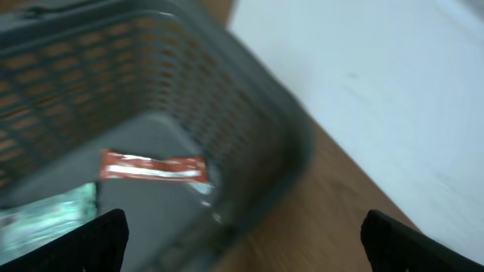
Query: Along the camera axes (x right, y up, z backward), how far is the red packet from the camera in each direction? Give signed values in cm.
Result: (-20.9, -5.0, -41.7)
